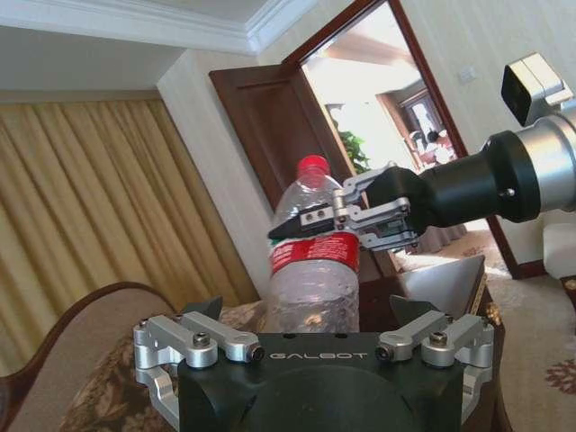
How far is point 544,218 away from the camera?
2.03m

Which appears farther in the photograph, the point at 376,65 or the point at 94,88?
the point at 376,65

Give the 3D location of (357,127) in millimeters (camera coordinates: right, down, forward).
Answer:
(614, -854, 3227)

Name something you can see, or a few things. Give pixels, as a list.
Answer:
- bottle (314,271)

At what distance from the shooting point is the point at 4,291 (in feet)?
6.13

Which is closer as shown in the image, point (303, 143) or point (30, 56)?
point (30, 56)

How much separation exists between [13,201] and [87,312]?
0.95 meters

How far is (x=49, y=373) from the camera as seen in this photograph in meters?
1.44

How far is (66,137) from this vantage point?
2.37 metres

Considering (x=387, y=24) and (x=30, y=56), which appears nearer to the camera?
(x=30, y=56)

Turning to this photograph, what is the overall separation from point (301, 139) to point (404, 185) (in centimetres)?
232.3

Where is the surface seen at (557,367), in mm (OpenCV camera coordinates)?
(1088, 598, 1436)

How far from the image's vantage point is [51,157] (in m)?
2.26

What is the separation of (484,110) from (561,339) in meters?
1.31

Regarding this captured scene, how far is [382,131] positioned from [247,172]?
1.64 m

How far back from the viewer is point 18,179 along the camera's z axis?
208.6cm

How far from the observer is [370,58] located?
8.215 feet

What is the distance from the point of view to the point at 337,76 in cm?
286.6
